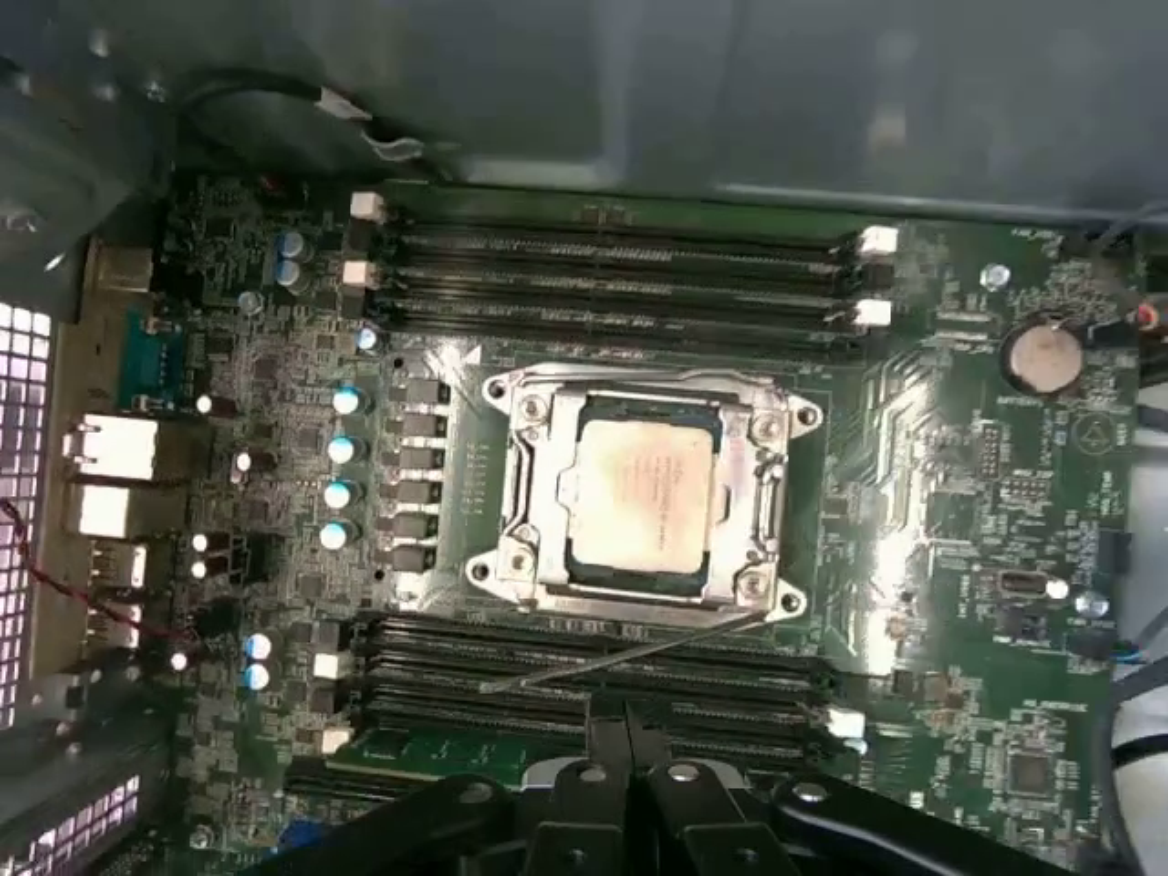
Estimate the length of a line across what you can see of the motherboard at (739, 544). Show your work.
Physical span ≈ 29.3 cm
Opposite edges: (187, 524), (1125, 558)
Span in pixels = √((1125 - 187)² + (558 - 524)²) = 939 px
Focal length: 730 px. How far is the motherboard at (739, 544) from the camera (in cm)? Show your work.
Depth = focal length × physical span / span in pixels = 730 × 29.3 / 939 = 22.8 cm
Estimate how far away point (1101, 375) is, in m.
0.218
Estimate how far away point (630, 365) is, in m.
0.226
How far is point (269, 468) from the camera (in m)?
0.232
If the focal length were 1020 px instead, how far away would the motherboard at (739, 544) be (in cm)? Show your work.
Depth = focal length × physical span / span in pixels = 1020 × 29.3 / 939 = 31.8 cm
